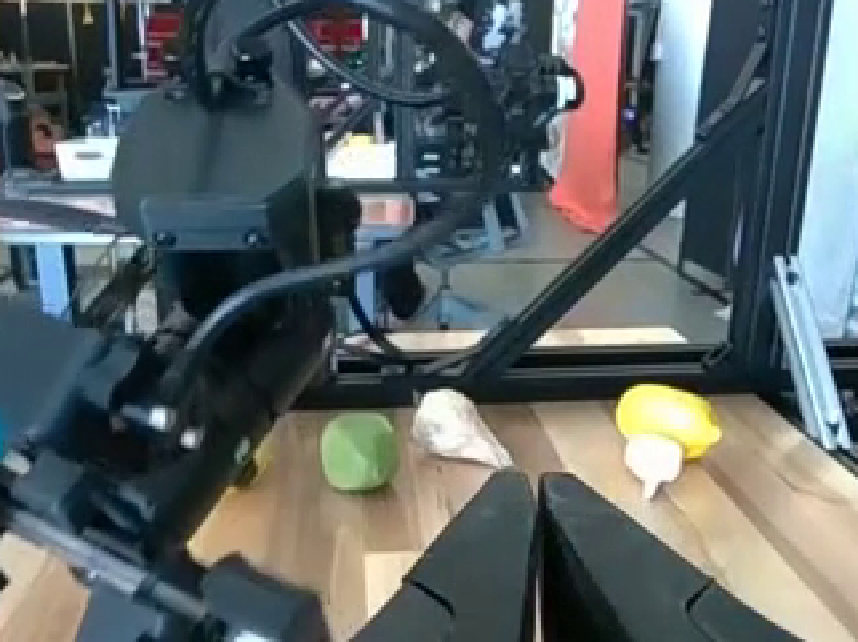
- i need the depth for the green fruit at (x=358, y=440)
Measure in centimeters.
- Roughly 50.1 cm from the viewpoint.
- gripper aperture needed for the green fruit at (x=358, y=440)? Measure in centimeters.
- It measures about 4.5 cm.
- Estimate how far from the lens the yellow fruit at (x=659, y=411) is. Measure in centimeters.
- I'd say 54.1 cm.
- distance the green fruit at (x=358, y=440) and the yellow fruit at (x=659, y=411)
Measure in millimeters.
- About 189 mm, straight-line.
